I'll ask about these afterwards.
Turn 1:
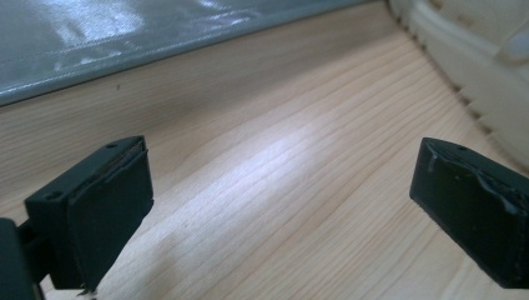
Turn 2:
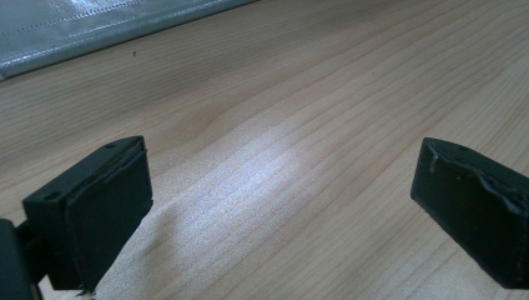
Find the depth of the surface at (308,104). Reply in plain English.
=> The image puts the surface at (308,104) at a depth of 0.157 meters.
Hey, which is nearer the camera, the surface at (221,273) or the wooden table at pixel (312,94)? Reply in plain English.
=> Between the surface at (221,273) and the wooden table at pixel (312,94), the one that comes first in depth is the surface at (221,273).
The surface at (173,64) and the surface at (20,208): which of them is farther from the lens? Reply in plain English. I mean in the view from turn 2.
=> Between the surface at (173,64) and the surface at (20,208), the greater distance from the camera belongs to the surface at (173,64).
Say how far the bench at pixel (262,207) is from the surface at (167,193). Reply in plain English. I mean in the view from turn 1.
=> The Euclidean distance from the bench at pixel (262,207) to the surface at (167,193) measures 0.050 meters.
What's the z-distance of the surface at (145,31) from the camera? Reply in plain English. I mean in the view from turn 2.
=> The image puts the surface at (145,31) at a depth of 0.166 meters.
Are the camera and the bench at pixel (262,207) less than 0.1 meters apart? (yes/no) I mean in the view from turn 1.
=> no
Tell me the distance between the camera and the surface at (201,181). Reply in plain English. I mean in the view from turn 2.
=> The range from the camera to the surface at (201,181) is 0.125 meters.
